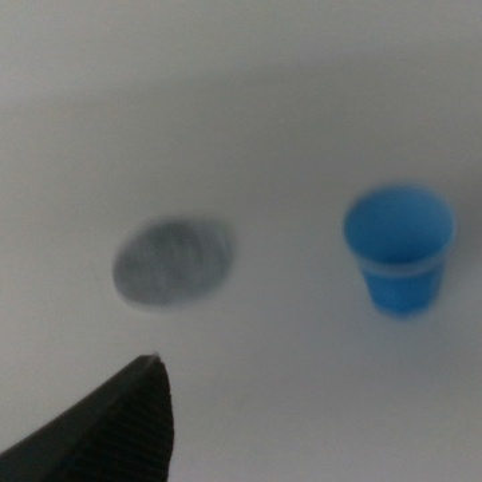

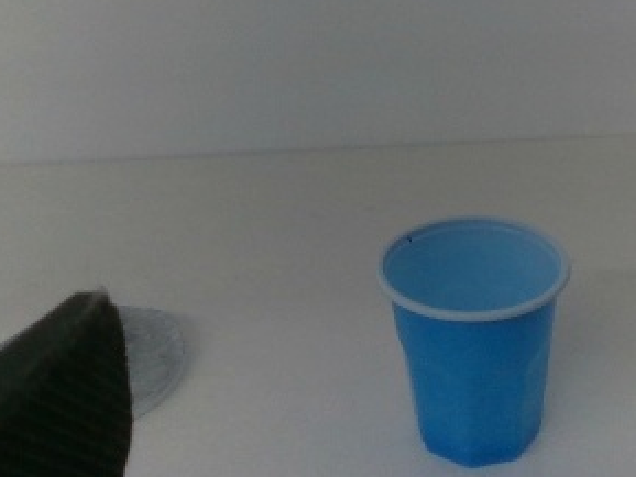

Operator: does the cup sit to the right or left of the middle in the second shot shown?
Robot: right
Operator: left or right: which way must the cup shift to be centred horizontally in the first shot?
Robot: left
